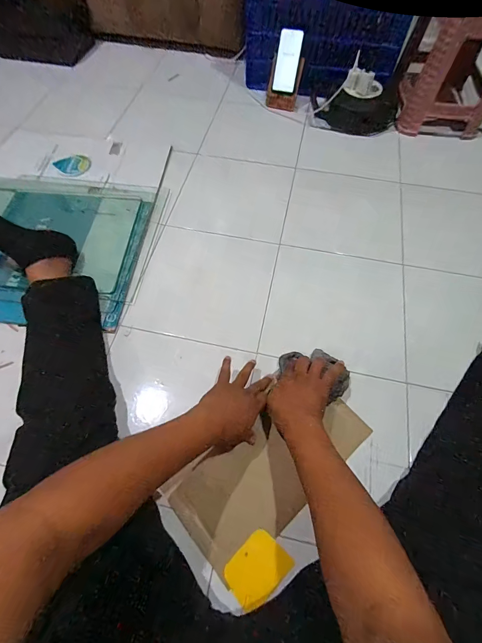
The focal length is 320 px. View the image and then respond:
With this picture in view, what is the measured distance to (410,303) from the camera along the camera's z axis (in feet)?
2.284

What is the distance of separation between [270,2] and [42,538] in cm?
127.0

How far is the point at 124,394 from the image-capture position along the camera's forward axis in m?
0.601

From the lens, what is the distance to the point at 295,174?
0.888m

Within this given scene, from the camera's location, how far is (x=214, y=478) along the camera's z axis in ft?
1.780

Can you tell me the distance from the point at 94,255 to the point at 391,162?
2.877 feet

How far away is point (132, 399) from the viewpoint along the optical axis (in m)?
0.597

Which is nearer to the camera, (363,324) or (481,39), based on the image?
(363,324)

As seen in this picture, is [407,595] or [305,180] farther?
[305,180]

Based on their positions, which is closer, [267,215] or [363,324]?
[363,324]

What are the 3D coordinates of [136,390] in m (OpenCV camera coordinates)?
(-0.199, 0.131, 0.607)

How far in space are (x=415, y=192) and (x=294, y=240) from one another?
13.82 inches

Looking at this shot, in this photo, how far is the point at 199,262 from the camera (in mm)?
764

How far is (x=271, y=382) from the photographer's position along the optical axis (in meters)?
0.592

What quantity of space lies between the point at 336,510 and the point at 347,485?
3.7cm

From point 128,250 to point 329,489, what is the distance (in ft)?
2.077

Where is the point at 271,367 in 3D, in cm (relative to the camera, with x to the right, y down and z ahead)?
(6.1, 9.0, 62.8)

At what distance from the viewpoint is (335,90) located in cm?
92.3

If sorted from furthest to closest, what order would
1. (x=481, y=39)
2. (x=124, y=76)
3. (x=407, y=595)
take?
(x=124, y=76) > (x=481, y=39) > (x=407, y=595)

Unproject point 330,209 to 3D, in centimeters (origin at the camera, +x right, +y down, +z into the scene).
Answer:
(24.1, -30.1, 85.4)

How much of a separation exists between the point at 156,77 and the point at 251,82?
0.317 meters

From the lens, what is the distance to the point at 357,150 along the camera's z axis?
3.178 ft

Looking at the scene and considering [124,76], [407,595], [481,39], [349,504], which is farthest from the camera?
[124,76]
